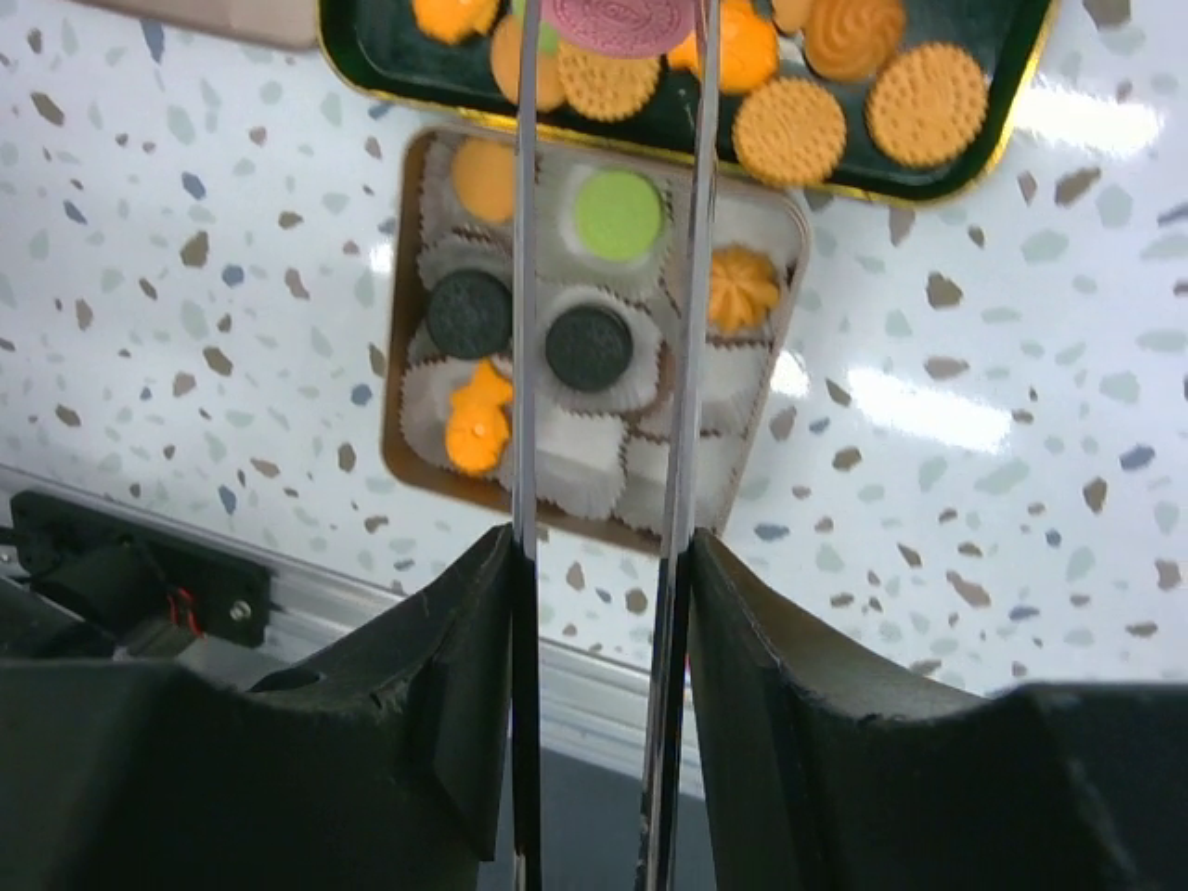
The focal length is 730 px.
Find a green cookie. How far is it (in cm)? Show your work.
Position in the image: (617, 208)
Endpoints: (619, 171), (619, 262)
Apparent size = 262 - 171 = 91 px
Real size: about 4.2 cm
Depth = focal length * real size / apparent size = 730 * 4.2 / 91 = 33.7 cm
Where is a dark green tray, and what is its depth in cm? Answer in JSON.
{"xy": [374, 41], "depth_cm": 35.5}
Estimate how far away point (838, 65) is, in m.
0.306
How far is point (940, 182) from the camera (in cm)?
32.4
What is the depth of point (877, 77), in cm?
31.3
